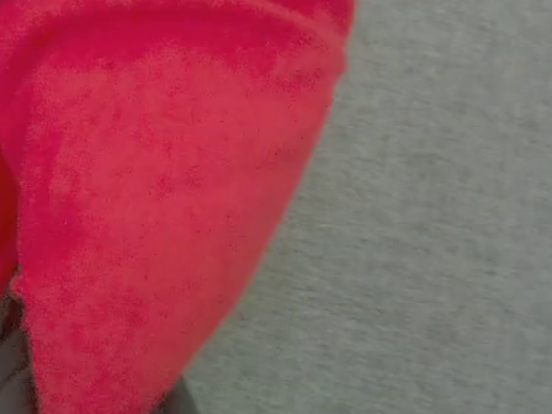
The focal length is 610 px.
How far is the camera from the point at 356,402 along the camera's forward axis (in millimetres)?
158

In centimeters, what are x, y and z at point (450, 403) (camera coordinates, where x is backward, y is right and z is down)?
(-16.8, 3.9, 4.7)

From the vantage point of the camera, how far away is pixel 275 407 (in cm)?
15.0

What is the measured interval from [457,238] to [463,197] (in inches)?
0.42

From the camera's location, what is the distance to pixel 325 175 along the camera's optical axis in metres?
0.16

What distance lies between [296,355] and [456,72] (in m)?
0.09

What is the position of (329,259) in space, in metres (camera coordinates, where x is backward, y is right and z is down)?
(-0.159, 0.012, 0.012)

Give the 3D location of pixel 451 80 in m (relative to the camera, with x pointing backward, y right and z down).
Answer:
(-0.178, 0.043, -0.033)

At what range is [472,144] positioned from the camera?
0.18 m

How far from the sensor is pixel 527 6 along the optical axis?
0.628 feet

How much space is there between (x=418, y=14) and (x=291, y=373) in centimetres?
9.9

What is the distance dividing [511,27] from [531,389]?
0.308ft

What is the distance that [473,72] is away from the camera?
0.18 meters

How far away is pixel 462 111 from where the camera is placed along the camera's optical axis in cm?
17.8

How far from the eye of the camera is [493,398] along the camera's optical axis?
0.17 metres

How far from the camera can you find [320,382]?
155mm

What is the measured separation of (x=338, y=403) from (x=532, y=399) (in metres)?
0.05

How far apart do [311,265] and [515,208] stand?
0.191ft
